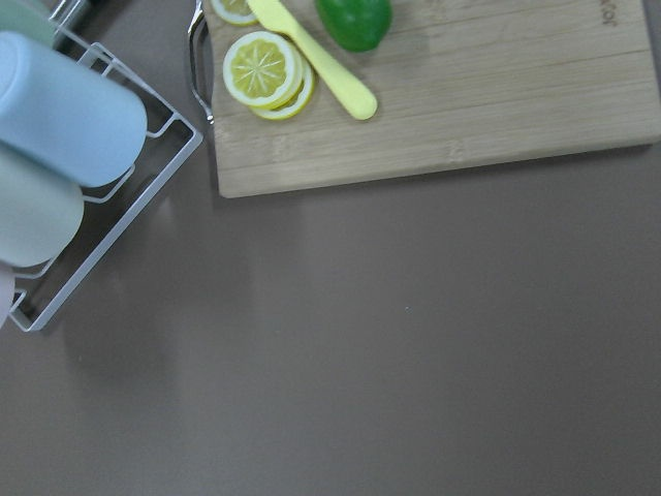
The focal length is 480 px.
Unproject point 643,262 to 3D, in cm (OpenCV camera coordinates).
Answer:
(22.2, 0.9, 33.9)

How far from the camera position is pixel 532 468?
34.2cm

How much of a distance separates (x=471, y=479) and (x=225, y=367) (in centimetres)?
20.4

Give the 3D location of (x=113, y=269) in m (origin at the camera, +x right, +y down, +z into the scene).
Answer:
(-0.185, 0.016, 0.409)

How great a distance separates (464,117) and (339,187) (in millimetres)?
107

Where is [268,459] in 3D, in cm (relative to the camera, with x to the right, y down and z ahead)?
(-4.9, 16.3, 37.5)

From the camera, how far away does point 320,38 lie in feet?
1.222

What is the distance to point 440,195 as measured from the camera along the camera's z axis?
36.7cm

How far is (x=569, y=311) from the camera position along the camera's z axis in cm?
34.5

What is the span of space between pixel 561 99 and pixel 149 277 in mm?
348

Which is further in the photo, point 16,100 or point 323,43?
point 323,43

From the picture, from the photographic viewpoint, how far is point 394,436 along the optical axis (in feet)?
1.180

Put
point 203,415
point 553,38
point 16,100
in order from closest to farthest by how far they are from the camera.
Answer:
1. point 16,100
2. point 553,38
3. point 203,415

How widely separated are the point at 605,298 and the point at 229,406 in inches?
11.56

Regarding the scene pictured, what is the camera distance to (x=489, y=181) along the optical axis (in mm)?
361

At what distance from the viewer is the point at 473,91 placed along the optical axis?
0.354 meters

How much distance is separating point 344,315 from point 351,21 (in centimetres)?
21.3

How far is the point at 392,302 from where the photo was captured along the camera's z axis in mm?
367

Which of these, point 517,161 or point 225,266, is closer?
point 517,161

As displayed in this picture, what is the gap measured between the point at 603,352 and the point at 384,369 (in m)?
0.155

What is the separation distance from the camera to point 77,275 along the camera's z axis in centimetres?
40.7

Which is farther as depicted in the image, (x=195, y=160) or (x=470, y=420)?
(x=195, y=160)

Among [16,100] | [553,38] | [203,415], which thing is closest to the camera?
[16,100]
